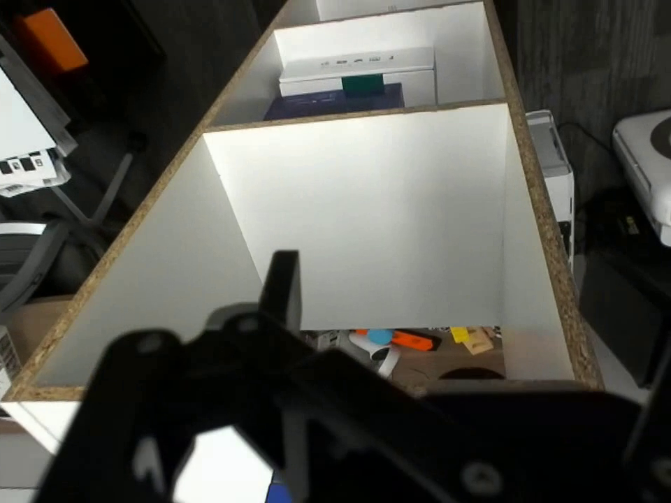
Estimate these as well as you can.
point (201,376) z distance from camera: 11.1 cm
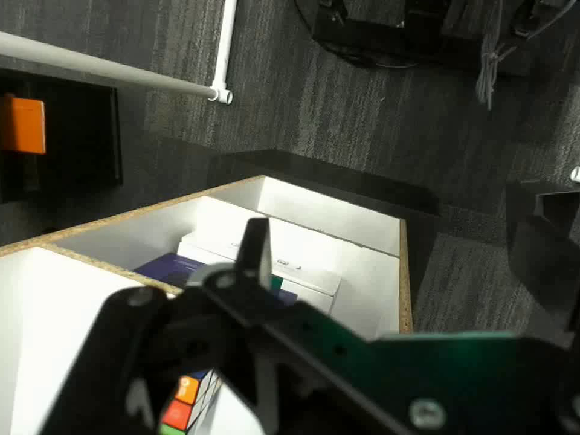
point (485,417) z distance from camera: 7.2 cm
